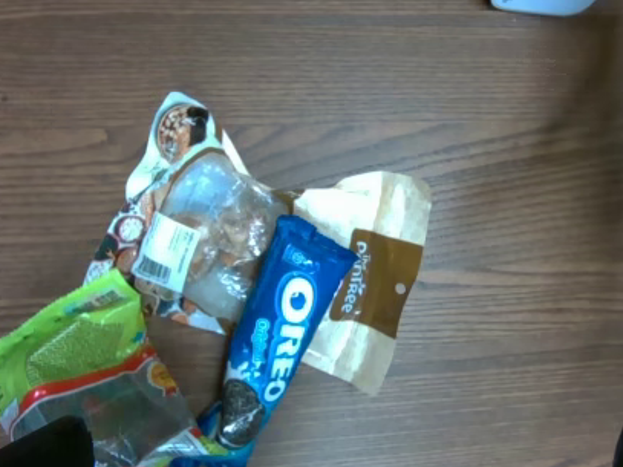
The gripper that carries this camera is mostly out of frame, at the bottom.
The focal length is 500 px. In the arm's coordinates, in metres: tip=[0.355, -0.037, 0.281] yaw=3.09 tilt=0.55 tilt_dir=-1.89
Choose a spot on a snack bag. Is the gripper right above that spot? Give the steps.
Snack bag: pixel (74, 366)
Spot straight below the gripper: (287, 347)
Gap right in the picture ≈ -0.133 m
Gap up in the picture ≈ -0.013 m
Picture right, in the arm's axes = (cos(yaw), sin(yaw)) = (cos(3.09), sin(3.09)) = (-0.999, 0.052)
Picture up, in the arm's axes = (-sin(yaw), cos(yaw)) = (-0.052, -0.999)
Move = gap right × picture right + gap up × picture up = -0.133 × (-0.999, 0.052) + (-0.013) × (-0.052, -0.999) = (0.134, 0.006) m
Target = tip + move = (0.355, -0.037) + (0.134, 0.006) = (0.489, -0.031) m
Length of the move = √(0.134² + 0.006²) = 0.134 m
Lined up (within 0.02 m)? 0.134 ≥ 0.02, so no
